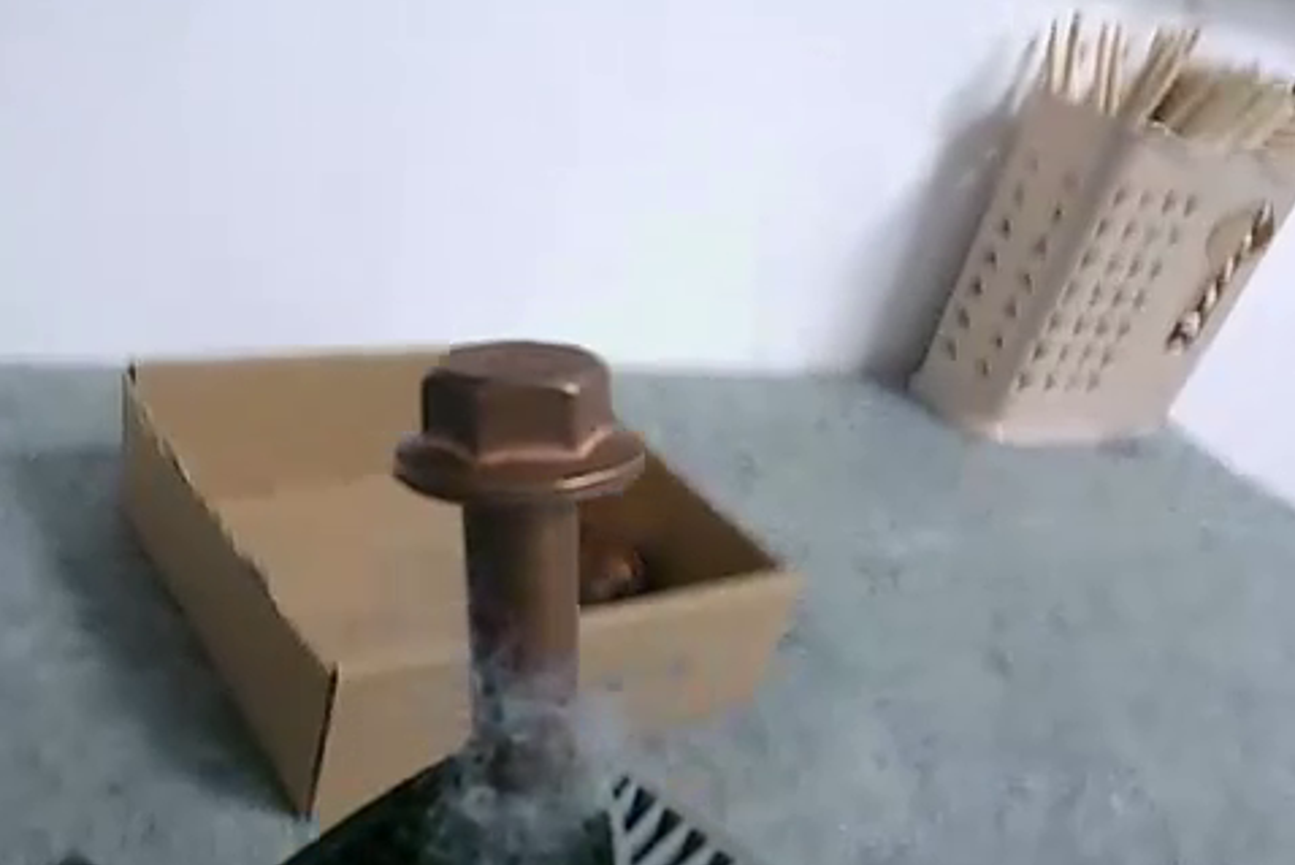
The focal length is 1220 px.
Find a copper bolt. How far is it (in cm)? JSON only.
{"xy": [521, 440], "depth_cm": 11.0}
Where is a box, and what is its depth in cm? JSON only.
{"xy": [315, 576], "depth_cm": 38.7}
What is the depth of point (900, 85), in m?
0.579
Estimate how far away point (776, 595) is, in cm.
35.8
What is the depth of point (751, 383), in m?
0.622
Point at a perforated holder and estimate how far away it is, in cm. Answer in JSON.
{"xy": [1122, 237], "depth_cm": 60.3}
